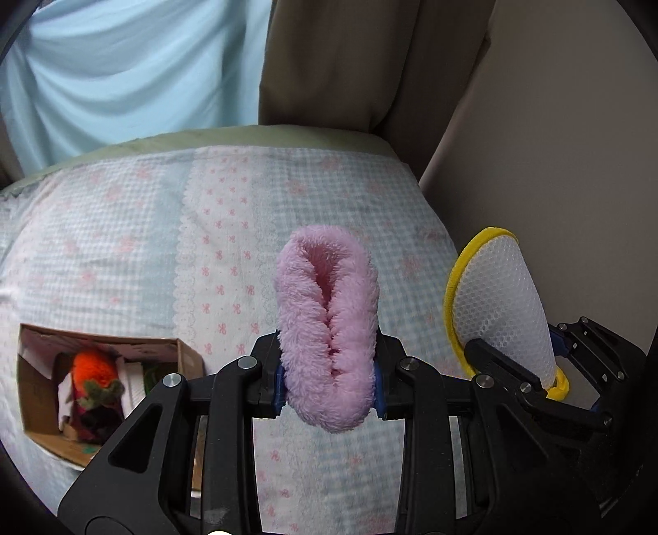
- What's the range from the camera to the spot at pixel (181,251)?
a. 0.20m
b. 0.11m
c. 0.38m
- c
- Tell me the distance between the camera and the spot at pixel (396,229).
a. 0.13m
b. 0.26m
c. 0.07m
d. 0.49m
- d
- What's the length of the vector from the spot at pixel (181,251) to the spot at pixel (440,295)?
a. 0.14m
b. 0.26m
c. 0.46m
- c
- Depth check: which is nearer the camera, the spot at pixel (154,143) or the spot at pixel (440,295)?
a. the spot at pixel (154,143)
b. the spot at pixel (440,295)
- b
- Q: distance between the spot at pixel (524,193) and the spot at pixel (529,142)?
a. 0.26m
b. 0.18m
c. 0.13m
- c
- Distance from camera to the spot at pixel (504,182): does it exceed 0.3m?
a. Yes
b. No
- a
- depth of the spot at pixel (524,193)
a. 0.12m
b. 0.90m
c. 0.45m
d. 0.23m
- c
